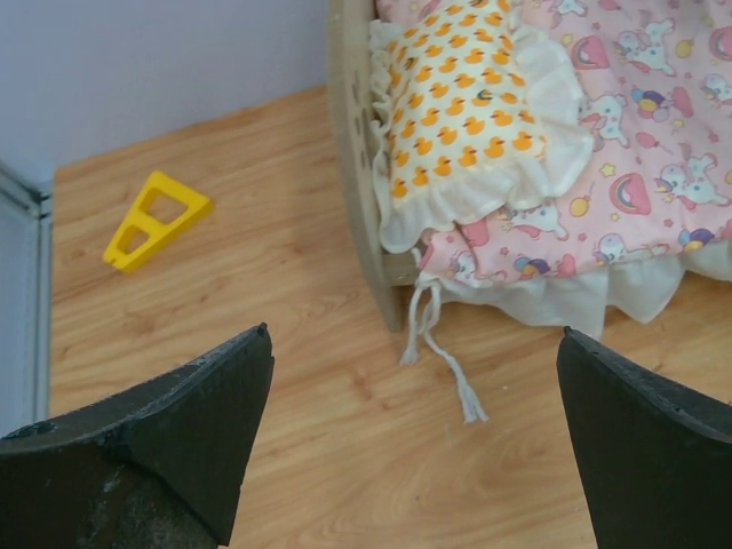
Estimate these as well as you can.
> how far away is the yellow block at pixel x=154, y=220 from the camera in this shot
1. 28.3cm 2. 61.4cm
2
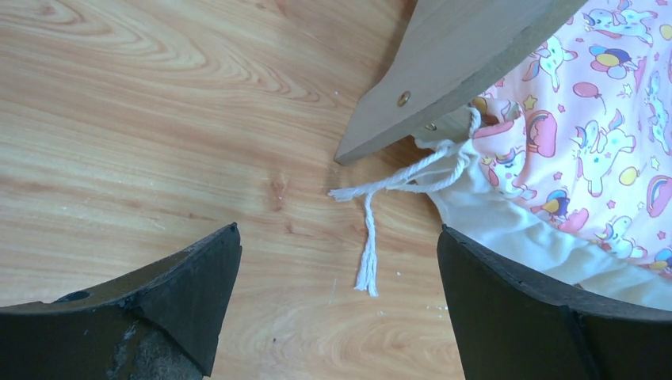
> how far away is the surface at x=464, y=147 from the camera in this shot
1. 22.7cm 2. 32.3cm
1
